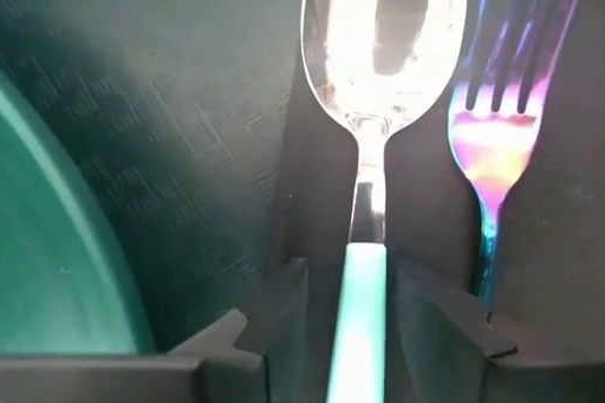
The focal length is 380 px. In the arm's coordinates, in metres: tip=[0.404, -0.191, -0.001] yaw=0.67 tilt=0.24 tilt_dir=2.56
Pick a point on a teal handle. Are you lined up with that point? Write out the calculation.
Teal handle: pixel (356, 378)
Going straight down, the gripper lands at: (353, 276)
Error right in the picture: about 0.001 m
Error up in the picture: about -0.023 m
Picture right, in the arm's axes = (cos(yaw), sin(yaw)) = (cos(0.67), sin(0.67)) = (0.784, 0.621)
Picture up, in the arm's axes = (-sin(yaw), cos(yaw)) = (-0.621, 0.784)
Move = error right * picture right + error up * picture up = 0.001 * (0.784, 0.621) + (-0.023) * (-0.621, 0.784) = (0.015, -0.017) m
Target = tip + move = (0.404, -0.191) + (0.015, -0.017) = (0.419, -0.208) m
Distance to move = sqrt(0.015^2 + (-0.017)^2) = 0.023 m
Lined up (within 0.02 m)? 0.023 >= 0.02, so no
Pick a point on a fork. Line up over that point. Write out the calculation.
Fork: pixel (502, 84)
Going straight down, the gripper lands at: (353, 276)
Error right in the picture: about 0.036 m
Error up in the picture: about 0.052 m
Picture right, in the arm's axes = (cos(yaw), sin(yaw)) = (cos(0.67), sin(0.67)) = (0.784, 0.621)
Picture up, in the arm's axes = (-sin(yaw), cos(yaw)) = (-0.621, 0.784)
Move = error right * picture right + error up * picture up = 0.036 * (0.784, 0.621) + 0.052 * (-0.621, 0.784) = (-0.004, 0.063) m
Target = tip + move = (0.404, -0.191) + (-0.004, 0.063) = (0.400, -0.128) m
Distance to move = sqrt((-0.004)^2 + 0.063^2) = 0.063 m
Lined up before moving (within 0.02 m)? 0.063 >= 0.02, so no
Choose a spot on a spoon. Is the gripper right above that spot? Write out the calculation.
Spoon: pixel (377, 78)
Going straight down, the gripper lands at: (353, 276)
Error right in the picture: about 0.005 m
Error up in the picture: about 0.052 m
Picture right, in the arm's axes = (cos(yaw), sin(yaw)) = (cos(0.67), sin(0.67)) = (0.784, 0.621)
Picture up, in the arm's axes = (-sin(yaw), cos(yaw)) = (-0.621, 0.784)
Move = error right * picture right + error up * picture up = 0.005 * (0.784, 0.621) + 0.052 * (-0.621, 0.784) = (-0.028, 0.044) m
Target = tip + move = (0.404, -0.191) + (-0.028, 0.044) = (0.376, -0.147) m
Distance to move = sqrt((-0.028)^2 + 0.044^2) = 0.052 m
Lined up (within 0.02 m)? 0.052 >= 0.02, so no
